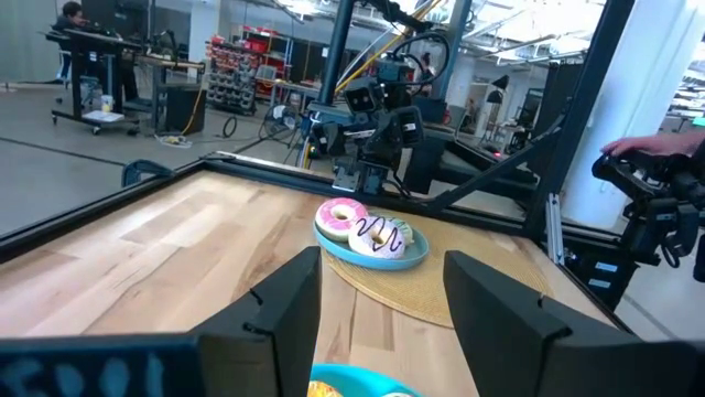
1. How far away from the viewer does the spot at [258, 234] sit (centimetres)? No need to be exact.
Roughly 41 centimetres from the viewpoint.
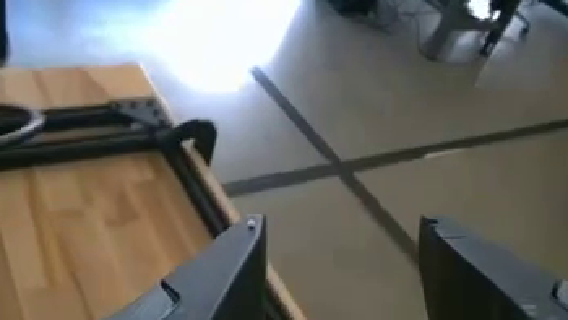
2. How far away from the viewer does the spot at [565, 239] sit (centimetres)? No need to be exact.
Roughly 221 centimetres from the viewpoint.
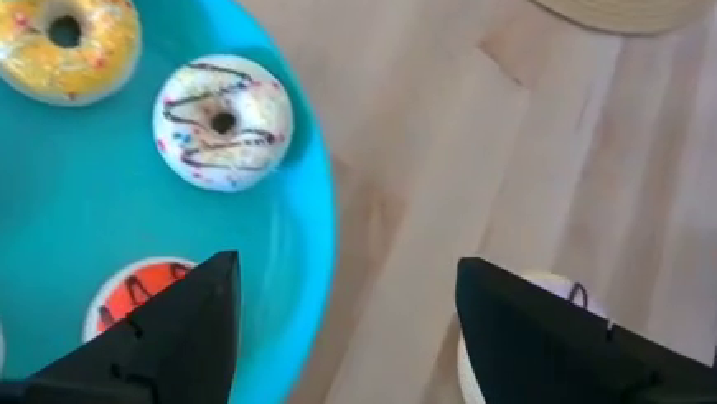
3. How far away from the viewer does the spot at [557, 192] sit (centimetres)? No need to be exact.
Roughly 29 centimetres from the viewpoint.
